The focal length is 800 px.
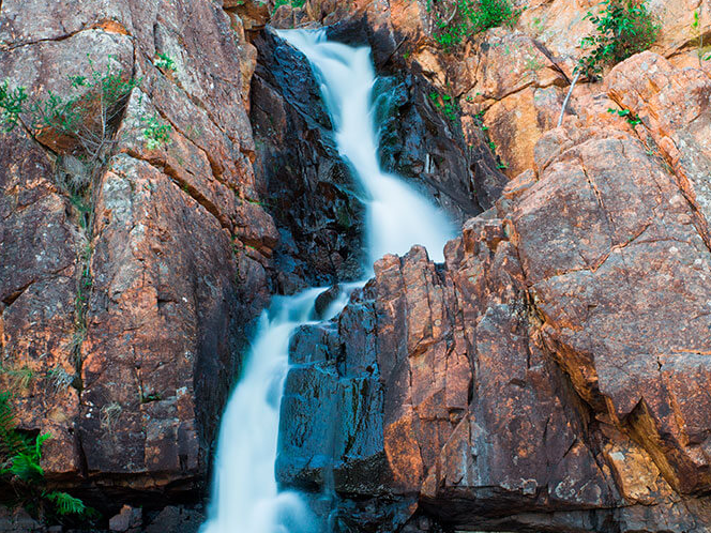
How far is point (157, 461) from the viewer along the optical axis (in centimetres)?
865

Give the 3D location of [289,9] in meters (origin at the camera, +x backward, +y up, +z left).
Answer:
(-20.22, 6.57, 1.69)

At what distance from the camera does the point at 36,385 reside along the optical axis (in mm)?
9056

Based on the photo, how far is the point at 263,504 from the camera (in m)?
9.21

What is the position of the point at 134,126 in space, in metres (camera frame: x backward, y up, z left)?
(-10.38, 1.84, 2.91)

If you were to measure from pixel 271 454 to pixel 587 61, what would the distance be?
30.3 feet

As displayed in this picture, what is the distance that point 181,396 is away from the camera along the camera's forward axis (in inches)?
355

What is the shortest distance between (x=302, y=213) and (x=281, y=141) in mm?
1465

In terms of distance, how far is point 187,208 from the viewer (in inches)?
412

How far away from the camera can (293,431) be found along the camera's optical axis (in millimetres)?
9691

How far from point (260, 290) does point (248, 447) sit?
2623mm

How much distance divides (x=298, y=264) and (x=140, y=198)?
389 centimetres

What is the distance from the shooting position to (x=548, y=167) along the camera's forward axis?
384 inches

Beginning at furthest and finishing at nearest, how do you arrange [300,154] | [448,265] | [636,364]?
[300,154] → [448,265] → [636,364]

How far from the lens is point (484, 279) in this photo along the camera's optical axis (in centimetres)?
930

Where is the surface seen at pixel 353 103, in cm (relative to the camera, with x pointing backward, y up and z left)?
(-1628, 334, 4)

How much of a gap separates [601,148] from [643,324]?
2278 millimetres

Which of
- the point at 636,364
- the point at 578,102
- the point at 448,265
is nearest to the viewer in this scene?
the point at 636,364

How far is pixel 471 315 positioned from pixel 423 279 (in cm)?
83

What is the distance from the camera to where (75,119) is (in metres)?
10.4

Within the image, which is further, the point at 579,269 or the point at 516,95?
the point at 516,95

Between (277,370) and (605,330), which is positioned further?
(277,370)
